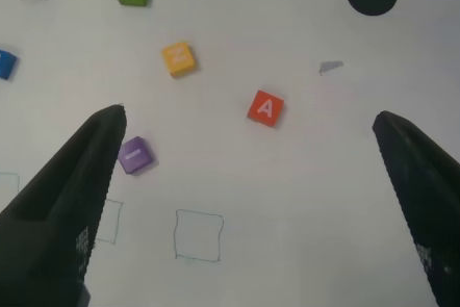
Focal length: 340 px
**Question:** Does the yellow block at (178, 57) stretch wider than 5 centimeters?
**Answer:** no

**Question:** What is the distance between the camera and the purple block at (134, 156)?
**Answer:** 35.2 centimeters

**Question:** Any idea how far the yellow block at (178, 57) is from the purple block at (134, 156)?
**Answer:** 11.6 centimeters

